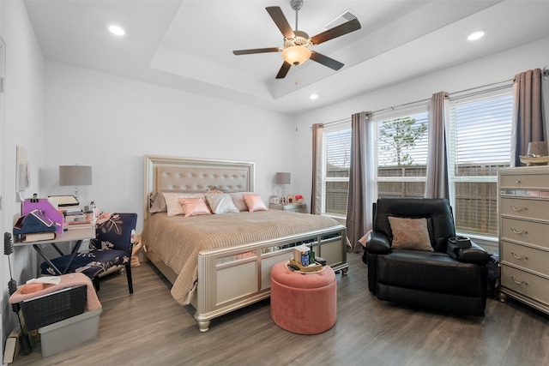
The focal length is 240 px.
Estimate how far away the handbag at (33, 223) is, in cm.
187.3
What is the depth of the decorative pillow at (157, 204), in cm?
349.8
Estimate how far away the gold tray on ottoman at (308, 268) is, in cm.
210.2
